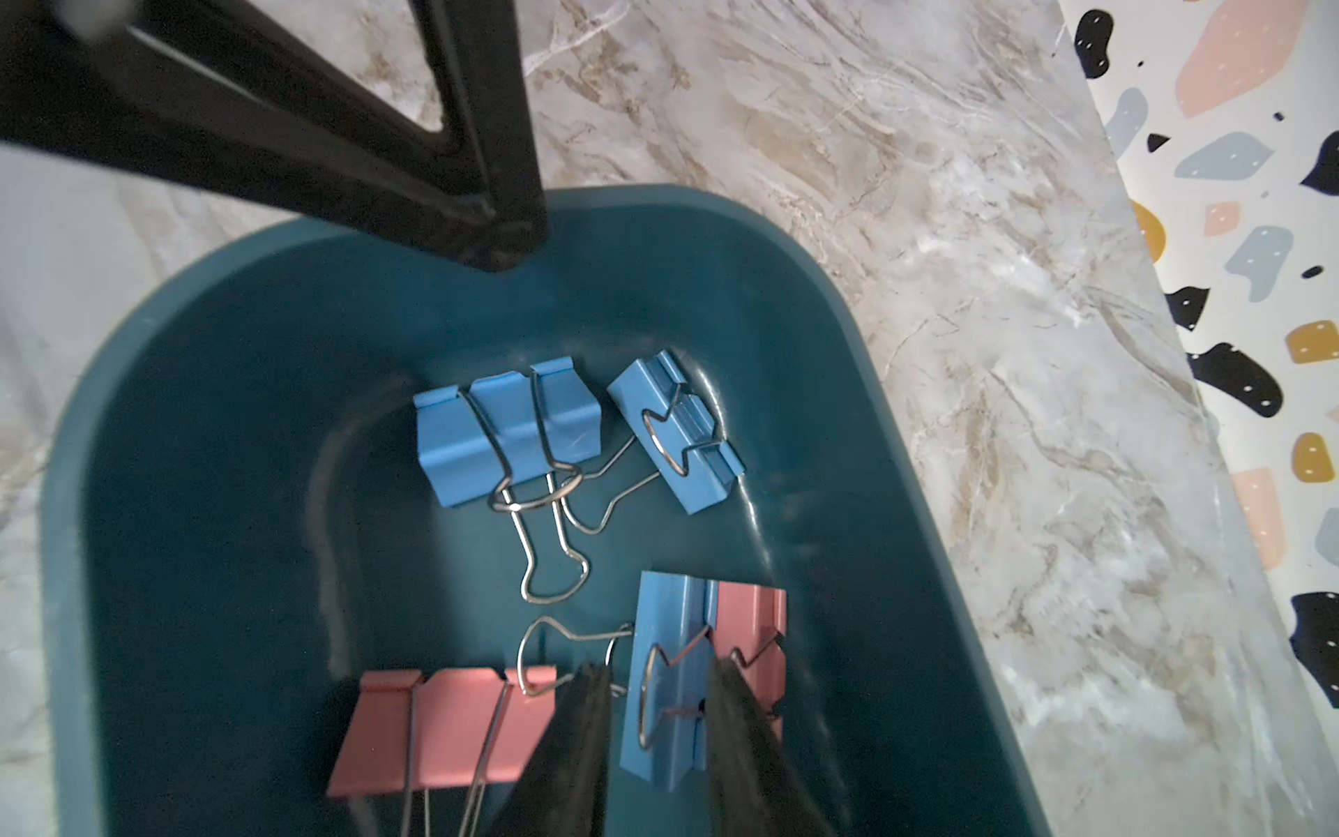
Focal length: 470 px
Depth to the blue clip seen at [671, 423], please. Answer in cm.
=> 15.4 cm
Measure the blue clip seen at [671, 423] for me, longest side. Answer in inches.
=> 2.0 in
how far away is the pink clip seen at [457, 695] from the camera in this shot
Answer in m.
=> 0.123 m
